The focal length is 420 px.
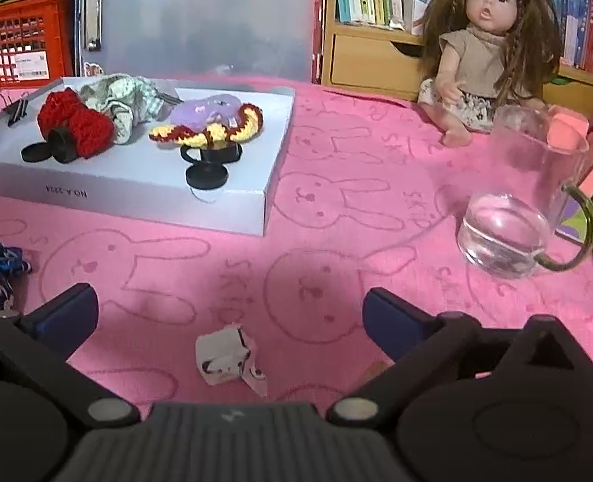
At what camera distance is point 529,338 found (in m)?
0.079

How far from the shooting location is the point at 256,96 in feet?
1.465

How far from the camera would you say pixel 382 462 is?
0.050 metres

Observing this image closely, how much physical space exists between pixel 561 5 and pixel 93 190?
0.707m

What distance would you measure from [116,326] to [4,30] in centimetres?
55.7

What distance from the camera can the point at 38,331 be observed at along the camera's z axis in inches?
3.29

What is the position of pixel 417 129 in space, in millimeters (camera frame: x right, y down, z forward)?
(144, -125, 466)

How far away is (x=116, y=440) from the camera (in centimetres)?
5.0

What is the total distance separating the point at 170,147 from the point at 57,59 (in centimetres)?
31.2

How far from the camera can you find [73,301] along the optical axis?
0.102 meters

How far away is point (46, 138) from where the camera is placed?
35.1cm

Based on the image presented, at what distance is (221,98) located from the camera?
40.7 cm

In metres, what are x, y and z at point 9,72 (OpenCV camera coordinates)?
(-0.442, -0.255, 0.505)

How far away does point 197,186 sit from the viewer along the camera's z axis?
32.1cm

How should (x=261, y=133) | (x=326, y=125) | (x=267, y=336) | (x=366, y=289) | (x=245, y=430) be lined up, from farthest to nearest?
(x=326, y=125), (x=261, y=133), (x=366, y=289), (x=267, y=336), (x=245, y=430)

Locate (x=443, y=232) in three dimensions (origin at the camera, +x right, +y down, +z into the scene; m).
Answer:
(0.111, -0.004, 0.305)

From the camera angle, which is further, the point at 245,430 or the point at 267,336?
the point at 267,336

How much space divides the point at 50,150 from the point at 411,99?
47.5cm

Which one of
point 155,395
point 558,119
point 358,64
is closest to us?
point 155,395

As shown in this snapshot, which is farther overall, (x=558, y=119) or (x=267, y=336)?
(x=558, y=119)

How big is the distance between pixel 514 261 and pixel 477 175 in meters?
0.152

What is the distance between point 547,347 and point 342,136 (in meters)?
0.381
